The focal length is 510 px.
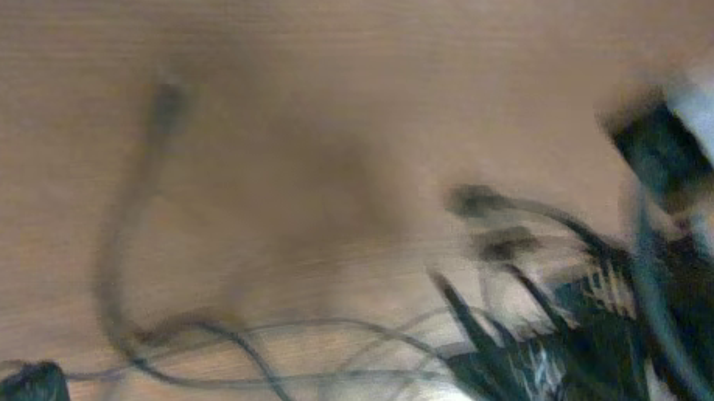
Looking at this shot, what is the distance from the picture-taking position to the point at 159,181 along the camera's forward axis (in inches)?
11.29

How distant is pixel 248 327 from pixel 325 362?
0.171ft

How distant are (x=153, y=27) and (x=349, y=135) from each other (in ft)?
0.456

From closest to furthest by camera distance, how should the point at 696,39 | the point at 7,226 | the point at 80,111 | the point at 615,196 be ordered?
the point at 7,226 < the point at 80,111 < the point at 615,196 < the point at 696,39

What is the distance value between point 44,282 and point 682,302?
288 millimetres

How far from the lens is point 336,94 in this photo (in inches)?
13.28

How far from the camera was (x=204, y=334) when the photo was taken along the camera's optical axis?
27.9 centimetres

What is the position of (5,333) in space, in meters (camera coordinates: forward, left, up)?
(0.245, 0.182, -0.069)

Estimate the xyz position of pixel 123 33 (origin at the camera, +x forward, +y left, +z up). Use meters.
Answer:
(0.296, 0.141, 0.101)

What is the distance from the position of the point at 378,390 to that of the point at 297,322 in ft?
0.218

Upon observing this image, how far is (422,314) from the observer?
12.93 inches

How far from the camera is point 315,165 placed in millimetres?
322

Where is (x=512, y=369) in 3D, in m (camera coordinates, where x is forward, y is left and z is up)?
(0.204, -0.061, -0.067)

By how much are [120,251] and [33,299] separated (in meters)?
0.050

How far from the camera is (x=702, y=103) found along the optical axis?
0.582ft

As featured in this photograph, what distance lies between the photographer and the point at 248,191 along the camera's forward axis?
304 millimetres

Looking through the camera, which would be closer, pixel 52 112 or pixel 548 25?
pixel 52 112

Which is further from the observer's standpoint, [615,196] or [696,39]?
[696,39]

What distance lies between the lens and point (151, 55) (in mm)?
299

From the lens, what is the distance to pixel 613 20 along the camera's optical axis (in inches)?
17.29

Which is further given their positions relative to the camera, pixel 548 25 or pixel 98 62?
pixel 548 25

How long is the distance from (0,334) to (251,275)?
0.134 metres

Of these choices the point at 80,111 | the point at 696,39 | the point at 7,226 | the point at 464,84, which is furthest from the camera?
the point at 696,39
